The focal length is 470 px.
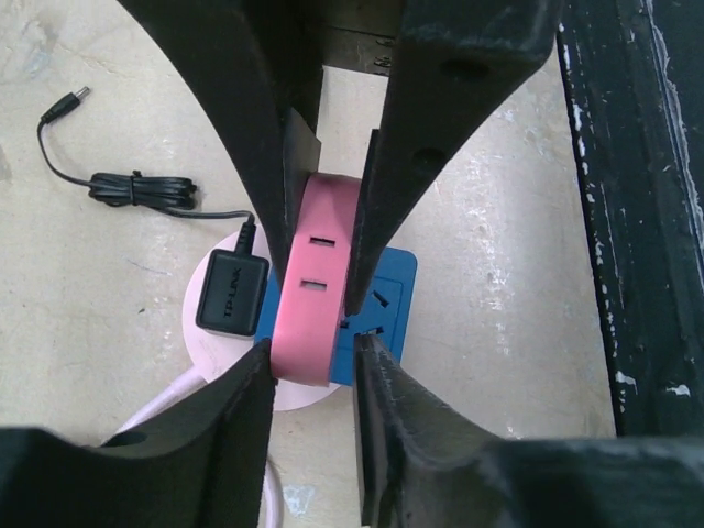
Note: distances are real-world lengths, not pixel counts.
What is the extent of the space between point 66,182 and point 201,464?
291 millimetres

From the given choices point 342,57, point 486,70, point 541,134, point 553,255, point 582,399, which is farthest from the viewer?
point 541,134

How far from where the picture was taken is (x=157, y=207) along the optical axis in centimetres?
28.9

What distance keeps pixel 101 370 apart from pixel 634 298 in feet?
1.032

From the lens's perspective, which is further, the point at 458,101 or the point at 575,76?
the point at 575,76

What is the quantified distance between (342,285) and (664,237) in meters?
0.253

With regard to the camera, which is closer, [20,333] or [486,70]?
[486,70]

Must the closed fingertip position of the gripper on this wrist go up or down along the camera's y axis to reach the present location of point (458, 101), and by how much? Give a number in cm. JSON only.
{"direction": "up", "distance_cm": 5.3}

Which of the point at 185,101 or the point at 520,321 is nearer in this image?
the point at 520,321

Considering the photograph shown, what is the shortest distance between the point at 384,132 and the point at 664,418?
26.4cm

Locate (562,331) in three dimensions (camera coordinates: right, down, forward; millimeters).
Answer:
(124, 40, 278)

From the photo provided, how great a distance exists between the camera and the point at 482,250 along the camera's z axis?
290mm

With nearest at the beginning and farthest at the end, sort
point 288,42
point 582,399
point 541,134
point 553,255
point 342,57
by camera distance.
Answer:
point 288,42 → point 342,57 → point 582,399 → point 553,255 → point 541,134

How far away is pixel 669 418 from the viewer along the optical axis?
263mm

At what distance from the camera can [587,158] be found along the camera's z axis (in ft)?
0.996

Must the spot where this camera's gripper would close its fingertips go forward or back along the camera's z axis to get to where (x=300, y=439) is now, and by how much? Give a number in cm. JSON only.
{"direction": "forward", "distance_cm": 11.2}

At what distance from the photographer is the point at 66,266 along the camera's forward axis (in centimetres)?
28.2

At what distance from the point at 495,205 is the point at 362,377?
8.25 inches

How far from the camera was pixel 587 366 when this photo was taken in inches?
10.75

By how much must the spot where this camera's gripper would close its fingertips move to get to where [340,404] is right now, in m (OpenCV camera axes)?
(0.003, 0.053, 0.117)

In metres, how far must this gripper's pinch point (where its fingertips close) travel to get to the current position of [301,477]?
0.142

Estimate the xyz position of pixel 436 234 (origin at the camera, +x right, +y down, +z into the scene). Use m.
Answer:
(0.052, -0.018, 0.292)

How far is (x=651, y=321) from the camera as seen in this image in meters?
0.277

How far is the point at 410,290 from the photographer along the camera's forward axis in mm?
194

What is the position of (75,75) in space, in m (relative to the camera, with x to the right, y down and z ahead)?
(-0.187, -0.127, 0.314)

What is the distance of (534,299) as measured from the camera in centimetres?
28.3

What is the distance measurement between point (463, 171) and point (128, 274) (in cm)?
21.7
